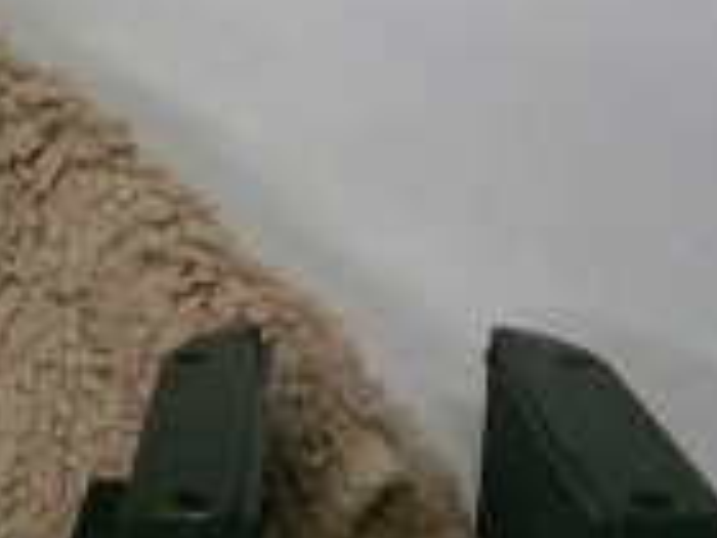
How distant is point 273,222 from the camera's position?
5.33 inches

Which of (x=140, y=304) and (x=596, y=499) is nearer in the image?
(x=596, y=499)

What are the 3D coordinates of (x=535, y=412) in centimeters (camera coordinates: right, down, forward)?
(1.3, 1.1, 8.2)

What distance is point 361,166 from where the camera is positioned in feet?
0.451

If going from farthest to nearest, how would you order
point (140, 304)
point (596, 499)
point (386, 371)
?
point (386, 371) > point (140, 304) > point (596, 499)

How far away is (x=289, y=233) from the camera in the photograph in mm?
134

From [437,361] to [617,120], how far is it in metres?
0.037

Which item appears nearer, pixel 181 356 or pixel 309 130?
pixel 181 356

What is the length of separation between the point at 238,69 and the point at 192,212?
4.5 cm

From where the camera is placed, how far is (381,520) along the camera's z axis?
92 mm

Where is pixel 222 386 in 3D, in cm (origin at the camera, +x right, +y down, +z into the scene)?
(-1.0, 0.9, 8.2)

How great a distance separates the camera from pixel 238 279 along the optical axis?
4.00 inches

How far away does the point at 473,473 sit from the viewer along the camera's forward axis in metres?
0.098

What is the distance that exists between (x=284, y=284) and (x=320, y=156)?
41mm

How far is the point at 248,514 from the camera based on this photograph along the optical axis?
2.76 inches

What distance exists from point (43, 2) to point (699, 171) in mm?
95

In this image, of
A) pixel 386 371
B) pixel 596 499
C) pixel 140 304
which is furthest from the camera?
pixel 386 371

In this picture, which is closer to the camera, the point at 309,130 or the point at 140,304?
the point at 140,304

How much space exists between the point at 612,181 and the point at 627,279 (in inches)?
0.51

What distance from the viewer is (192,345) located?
0.088 m

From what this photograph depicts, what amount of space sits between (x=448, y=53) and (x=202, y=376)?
0.074m

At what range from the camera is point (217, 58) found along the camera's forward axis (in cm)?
15.1

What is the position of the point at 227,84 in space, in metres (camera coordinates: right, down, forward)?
(-0.017, -0.024, 0.148)
